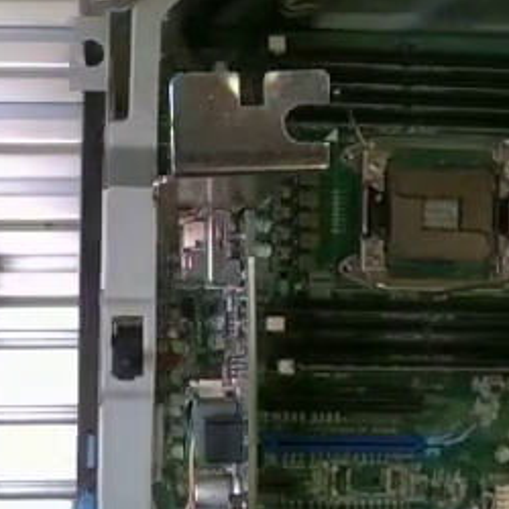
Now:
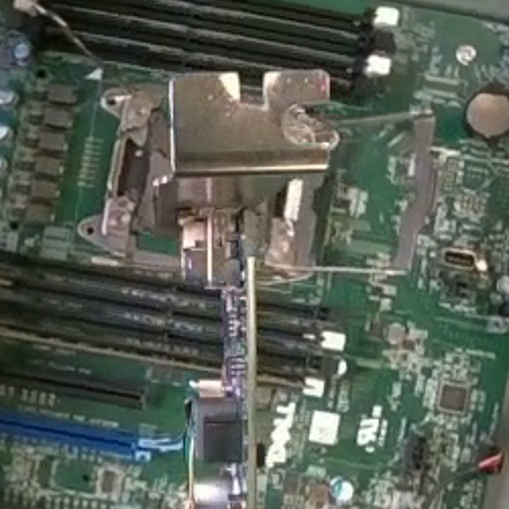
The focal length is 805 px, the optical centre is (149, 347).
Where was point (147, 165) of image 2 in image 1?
[388, 208]
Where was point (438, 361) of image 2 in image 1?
out of view
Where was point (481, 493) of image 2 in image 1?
out of view
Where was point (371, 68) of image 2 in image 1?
out of view
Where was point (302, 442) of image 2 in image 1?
out of view
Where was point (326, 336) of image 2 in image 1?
out of view
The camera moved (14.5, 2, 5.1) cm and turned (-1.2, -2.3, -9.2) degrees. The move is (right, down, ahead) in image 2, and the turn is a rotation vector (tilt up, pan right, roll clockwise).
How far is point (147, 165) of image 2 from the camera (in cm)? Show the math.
In image 1: (388, 208)
Lens distortion: small
With the camera's turn undone = (388, 208) rotated by (1.2, 2.3, 9.2) degrees = (445, 232)
Parallax in x = 445 − 147 = 298 px
Pixels from centre = 445 − 149 = 296 px
Depth = (focal length × move right − pixels from centre × move ahead) ÷ parallax = (805 × 14.5 − 296 × 5.1) ÷ 298 = (11672.5 − 1509.6) ÷ 298 = 10162.9 ÷ 298 = 34.1 cm
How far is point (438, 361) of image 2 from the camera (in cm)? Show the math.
In image 1: out of view, so can't triangulate
Depth ≈ 34.2 cm
